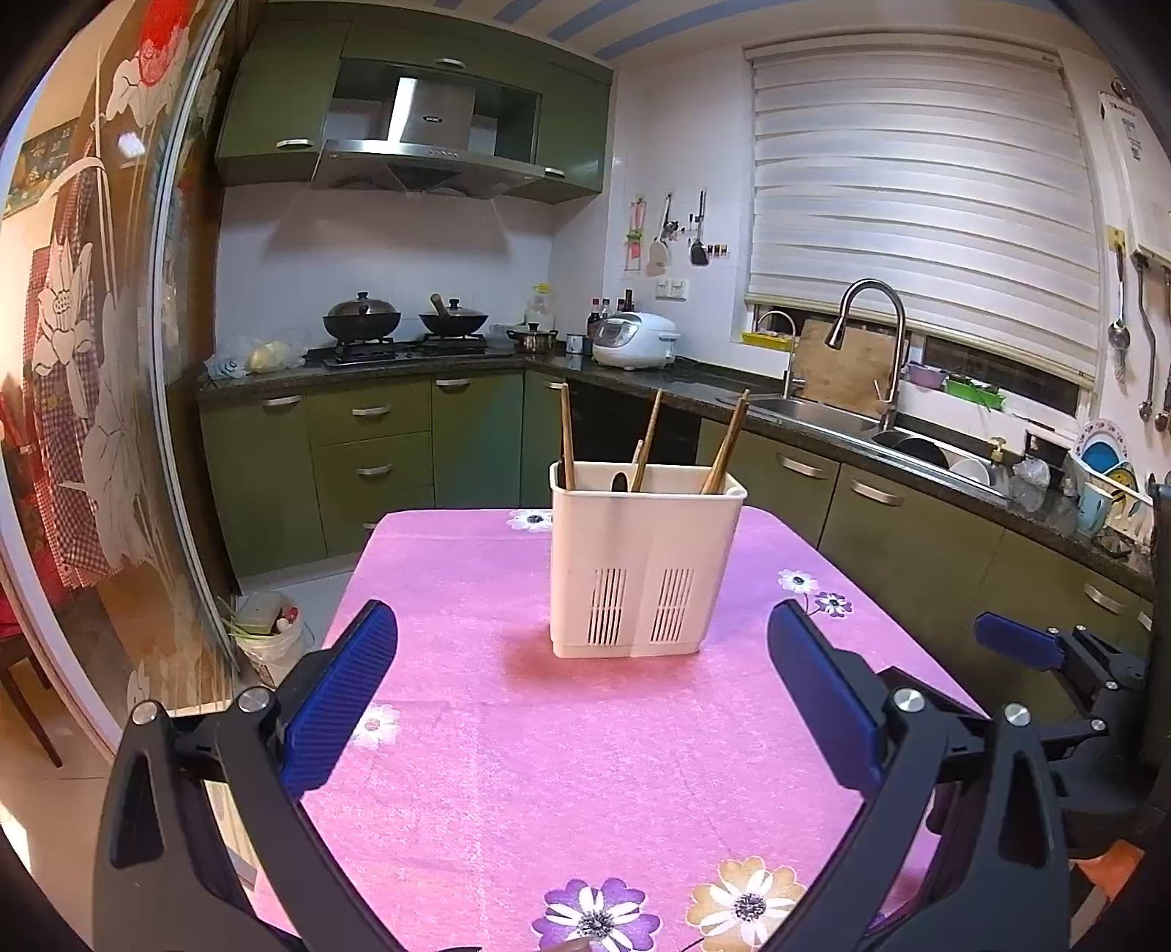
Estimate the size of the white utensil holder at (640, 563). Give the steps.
True size ≈ 13.4 cm
Edge pixels: (552, 559), (727, 559)
Size in the image = 727 − 552 = 175 px
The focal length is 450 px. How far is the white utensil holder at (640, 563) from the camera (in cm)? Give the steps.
Depth = focal length × true size / size in the image = 450 × 13.4 / 175 = 34.5 cm
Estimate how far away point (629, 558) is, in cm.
32.4
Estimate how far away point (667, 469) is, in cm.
36.4
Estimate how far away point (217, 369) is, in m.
1.19
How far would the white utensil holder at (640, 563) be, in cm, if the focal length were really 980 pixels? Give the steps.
Depth = focal length × true size / size in the image = 980 × 13.4 / 175 = 75.0 cm
